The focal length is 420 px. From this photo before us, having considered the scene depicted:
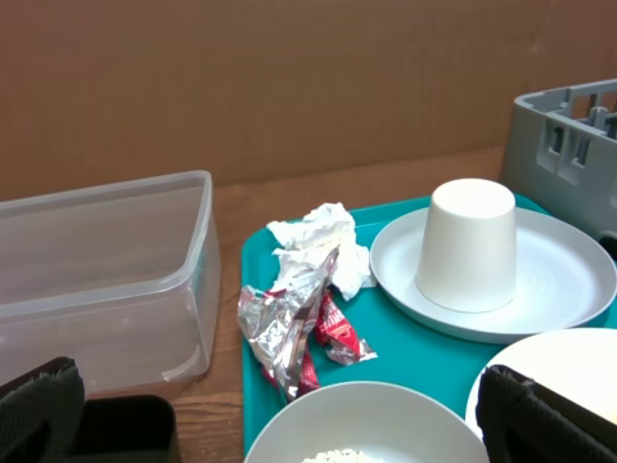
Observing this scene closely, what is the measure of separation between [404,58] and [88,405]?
52.4cm

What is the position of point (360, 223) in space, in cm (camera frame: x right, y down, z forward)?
(5.5, -0.9, 45.8)

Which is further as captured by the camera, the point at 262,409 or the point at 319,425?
the point at 262,409

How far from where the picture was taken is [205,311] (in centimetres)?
30.7

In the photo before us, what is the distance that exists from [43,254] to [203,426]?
0.269 metres

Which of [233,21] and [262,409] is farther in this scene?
[233,21]

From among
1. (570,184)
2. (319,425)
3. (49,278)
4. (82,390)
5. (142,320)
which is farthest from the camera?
(49,278)

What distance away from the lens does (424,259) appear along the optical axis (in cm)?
34.0

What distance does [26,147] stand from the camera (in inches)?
23.17

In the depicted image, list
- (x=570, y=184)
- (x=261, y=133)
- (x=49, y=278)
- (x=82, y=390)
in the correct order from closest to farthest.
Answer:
(x=82, y=390) < (x=570, y=184) < (x=49, y=278) < (x=261, y=133)

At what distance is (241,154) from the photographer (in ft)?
1.989

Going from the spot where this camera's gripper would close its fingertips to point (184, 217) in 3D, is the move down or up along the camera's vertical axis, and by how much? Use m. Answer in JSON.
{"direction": "up", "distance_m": 0.047}

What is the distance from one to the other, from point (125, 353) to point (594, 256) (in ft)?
1.225

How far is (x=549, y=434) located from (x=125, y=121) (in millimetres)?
615

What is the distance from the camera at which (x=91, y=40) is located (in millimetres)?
523

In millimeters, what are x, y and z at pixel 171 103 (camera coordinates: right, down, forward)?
(-190, -177, 566)

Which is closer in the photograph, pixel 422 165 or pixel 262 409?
pixel 262 409

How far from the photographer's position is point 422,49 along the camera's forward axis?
551 mm

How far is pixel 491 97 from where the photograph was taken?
58.8 centimetres

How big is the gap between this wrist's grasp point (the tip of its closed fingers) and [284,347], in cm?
18.5

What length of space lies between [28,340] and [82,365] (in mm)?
41

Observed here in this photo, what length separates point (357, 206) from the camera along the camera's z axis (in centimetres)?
51.4

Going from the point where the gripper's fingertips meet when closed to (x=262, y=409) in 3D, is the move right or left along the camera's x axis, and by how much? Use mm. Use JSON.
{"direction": "left", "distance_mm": 22}

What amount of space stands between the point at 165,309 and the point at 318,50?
16.28 inches

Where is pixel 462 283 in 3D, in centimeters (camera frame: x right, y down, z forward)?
(11.4, 3.9, 32.0)

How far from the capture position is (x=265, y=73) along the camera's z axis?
553mm

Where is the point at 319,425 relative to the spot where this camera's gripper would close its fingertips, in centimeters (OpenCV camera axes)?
(1.3, 7.1, 13.1)
